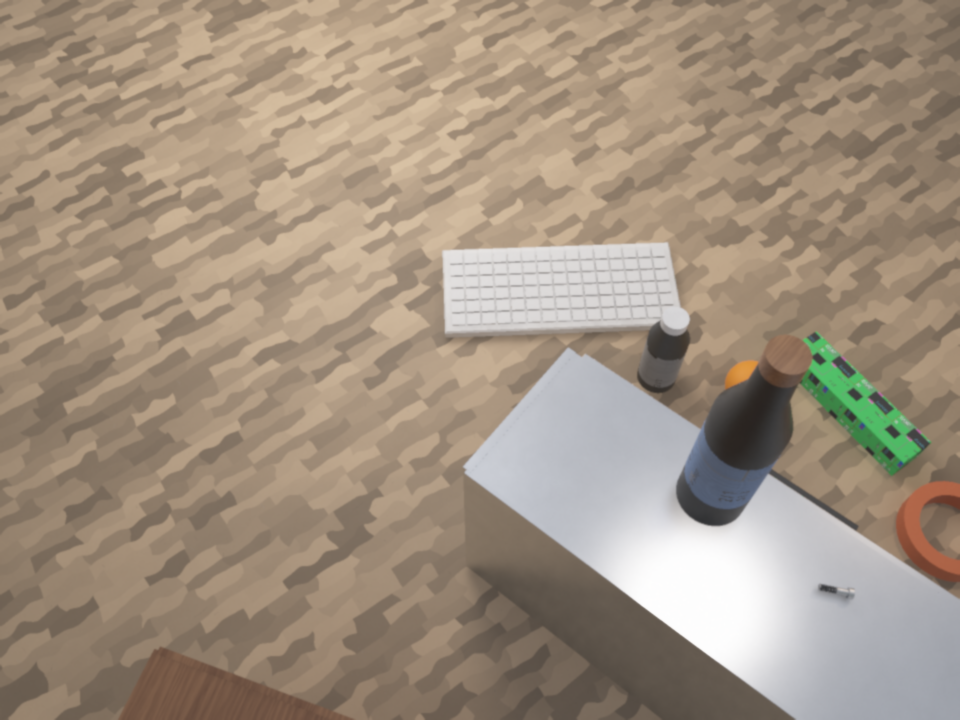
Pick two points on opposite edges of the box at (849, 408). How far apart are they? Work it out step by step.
True size ≈ 5.8 cm
Edges: (837, 421), (872, 385)
Size in pixels = √((872 − 837)² + (421 − 385)²) = 50 px
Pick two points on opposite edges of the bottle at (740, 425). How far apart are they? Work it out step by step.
True size ≈ 5.8 cm
Edges: (712, 406), (781, 452)
Size in pixels = √((781 − 712)² + (452 − 406)²) = 83 px
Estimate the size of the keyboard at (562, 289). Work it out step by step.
True size ≈ 29.9 cm
Edges: (444, 294), (676, 285)
Size in pixels = √((676 − 444)² + (294 − 285)²) = 232 px
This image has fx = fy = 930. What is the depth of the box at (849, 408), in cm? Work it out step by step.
Distance from the camera = focal length × true size ÷ size in pixels = 930 × 5.8 ÷ 50 = 107.9 cm
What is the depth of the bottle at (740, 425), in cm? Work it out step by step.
Distance from the camera = focal length × true size ÷ size in pixels = 930 × 5.8 ÷ 83 = 65.0 cm
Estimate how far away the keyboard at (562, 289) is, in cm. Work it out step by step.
Distance from the camera = focal length × true size ÷ size in pixels = 930 × 29.9 ÷ 232 = 119.9 cm
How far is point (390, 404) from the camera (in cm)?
112.8
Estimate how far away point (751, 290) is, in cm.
121.6
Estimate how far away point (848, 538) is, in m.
0.777
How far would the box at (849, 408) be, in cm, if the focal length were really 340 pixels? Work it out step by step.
Distance from the camera = focal length × true size ÷ size in pixels = 340 × 5.8 ÷ 50 = 39.4 cm
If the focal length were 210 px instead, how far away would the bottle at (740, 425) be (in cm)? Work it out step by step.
Distance from the camera = focal length × true size ÷ size in pixels = 210 × 5.8 ÷ 83 = 14.7 cm
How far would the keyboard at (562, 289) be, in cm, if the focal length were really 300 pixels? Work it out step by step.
Distance from the camera = focal length × true size ÷ size in pixels = 300 × 29.9 ÷ 232 = 38.7 cm
